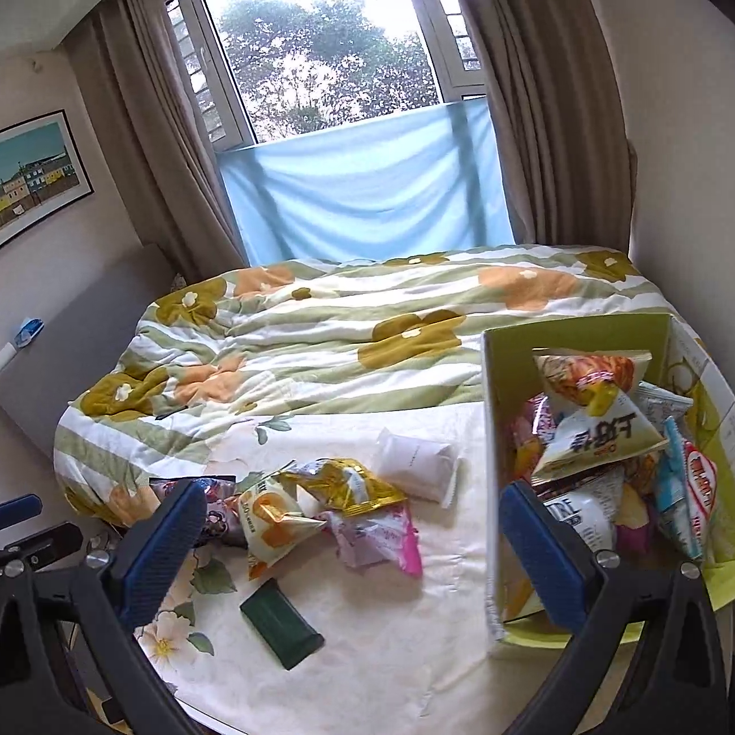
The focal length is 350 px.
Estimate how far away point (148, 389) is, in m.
0.937
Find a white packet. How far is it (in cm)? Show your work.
Location: (414, 457)
Edges: (374, 455), (457, 478)
Size in pixels = sqrt((457 - 374)^2 + (478 - 455)^2) = 86 px
Physical size ≈ 9.4 cm
Distance = focal length * physical size / size in pixels = 350 * 9.4 / 86 = 38.3 cm
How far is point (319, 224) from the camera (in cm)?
145.2
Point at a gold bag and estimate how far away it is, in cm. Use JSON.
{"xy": [343, 487], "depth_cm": 31.6}
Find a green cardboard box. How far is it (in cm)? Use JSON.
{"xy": [576, 328], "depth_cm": 30.9}
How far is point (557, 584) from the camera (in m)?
0.070
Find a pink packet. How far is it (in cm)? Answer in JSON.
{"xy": [377, 537], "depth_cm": 29.3}
